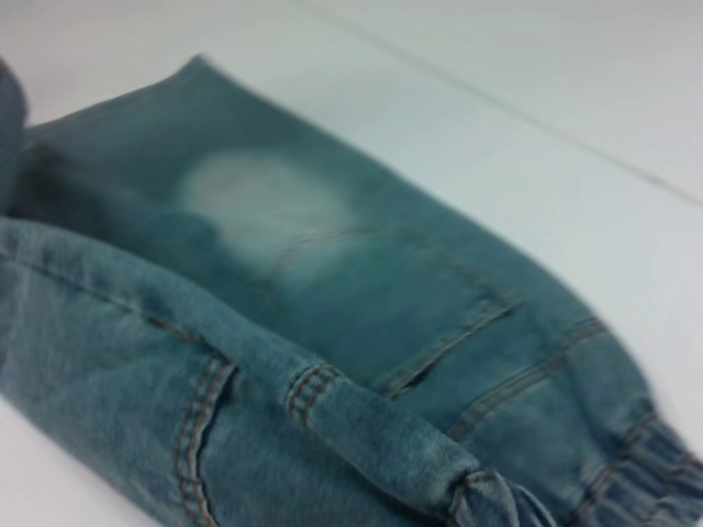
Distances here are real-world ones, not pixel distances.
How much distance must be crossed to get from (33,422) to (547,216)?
1.034 feet

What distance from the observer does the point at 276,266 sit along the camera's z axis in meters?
0.400

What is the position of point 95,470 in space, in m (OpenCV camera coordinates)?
(-0.120, 0.093, 0.305)

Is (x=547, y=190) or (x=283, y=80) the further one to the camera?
(x=283, y=80)

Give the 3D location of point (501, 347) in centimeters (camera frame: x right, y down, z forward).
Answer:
(7.5, 4.3, 35.0)

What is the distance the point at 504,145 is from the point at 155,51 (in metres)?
0.346

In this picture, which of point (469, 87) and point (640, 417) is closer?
point (640, 417)

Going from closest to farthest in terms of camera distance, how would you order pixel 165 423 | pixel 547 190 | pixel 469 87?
pixel 165 423
pixel 547 190
pixel 469 87

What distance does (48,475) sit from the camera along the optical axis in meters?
0.307

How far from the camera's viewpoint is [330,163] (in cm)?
47.4

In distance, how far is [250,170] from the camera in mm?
472

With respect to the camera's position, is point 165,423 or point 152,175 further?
point 152,175

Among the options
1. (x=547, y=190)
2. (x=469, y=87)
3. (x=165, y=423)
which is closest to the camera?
(x=165, y=423)

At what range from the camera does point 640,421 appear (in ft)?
1.037

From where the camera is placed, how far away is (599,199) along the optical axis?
43.8 cm

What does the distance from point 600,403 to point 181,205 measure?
28.4 cm

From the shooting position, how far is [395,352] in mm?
349

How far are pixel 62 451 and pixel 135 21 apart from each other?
0.498 meters

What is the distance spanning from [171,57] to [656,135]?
41.9cm

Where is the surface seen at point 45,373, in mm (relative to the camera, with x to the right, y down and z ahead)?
(-146, 51, 314)

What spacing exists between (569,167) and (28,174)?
0.377 meters

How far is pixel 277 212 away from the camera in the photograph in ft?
1.430

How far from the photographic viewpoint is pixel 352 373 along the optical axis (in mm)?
341
